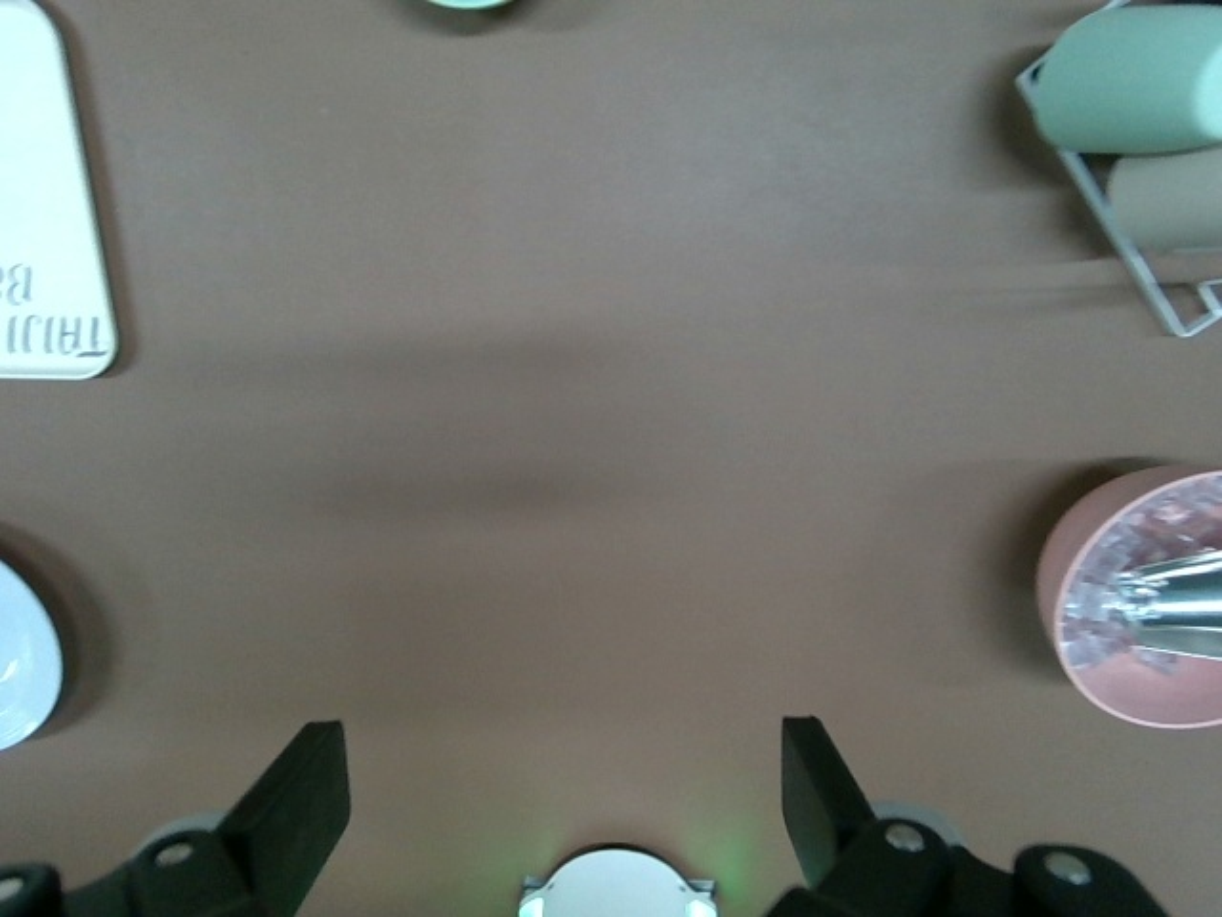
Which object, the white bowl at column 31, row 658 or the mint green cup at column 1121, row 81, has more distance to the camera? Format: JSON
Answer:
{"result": "white bowl"}
